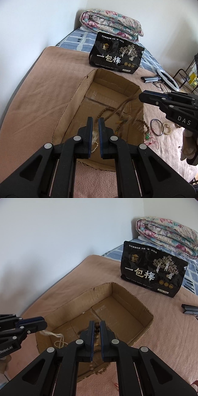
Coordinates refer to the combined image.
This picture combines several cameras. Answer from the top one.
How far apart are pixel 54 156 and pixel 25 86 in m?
0.277

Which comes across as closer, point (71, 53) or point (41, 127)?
point (41, 127)

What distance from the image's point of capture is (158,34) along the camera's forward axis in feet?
3.654

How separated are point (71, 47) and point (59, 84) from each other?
339mm

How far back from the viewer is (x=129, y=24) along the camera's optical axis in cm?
72.1

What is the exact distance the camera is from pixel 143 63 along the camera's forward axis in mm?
645

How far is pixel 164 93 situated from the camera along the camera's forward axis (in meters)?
0.144

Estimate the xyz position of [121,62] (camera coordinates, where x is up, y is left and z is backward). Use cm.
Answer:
(16.1, -10.0, -38.5)

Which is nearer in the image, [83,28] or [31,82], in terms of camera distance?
[31,82]

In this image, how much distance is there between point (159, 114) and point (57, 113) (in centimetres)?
37.9

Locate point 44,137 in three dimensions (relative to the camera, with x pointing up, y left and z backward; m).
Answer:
(-0.090, 0.123, -0.177)

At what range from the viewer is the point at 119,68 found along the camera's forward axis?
1.325 feet

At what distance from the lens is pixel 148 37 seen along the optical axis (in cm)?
119.8

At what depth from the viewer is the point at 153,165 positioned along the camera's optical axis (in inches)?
1.98

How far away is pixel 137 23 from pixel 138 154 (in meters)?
1.153

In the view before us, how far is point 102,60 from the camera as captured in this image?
1.200 feet

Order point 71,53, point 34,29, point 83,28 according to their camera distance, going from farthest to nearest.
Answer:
point 83,28
point 71,53
point 34,29
